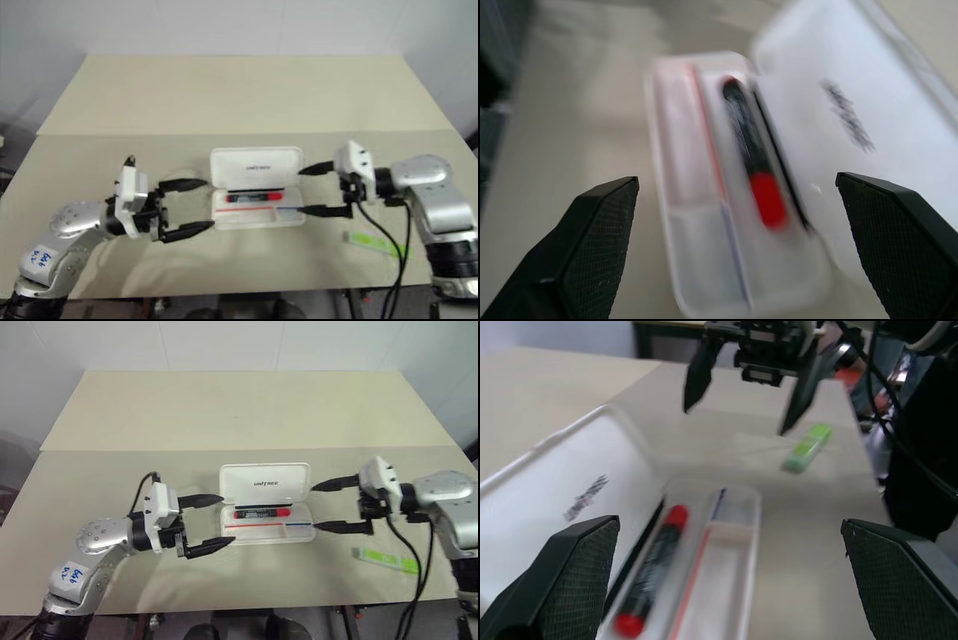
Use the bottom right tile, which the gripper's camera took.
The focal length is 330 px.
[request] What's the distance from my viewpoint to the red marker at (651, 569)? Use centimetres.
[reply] Approximately 21.9 centimetres
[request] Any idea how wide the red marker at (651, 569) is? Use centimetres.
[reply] Approximately 1.8 centimetres
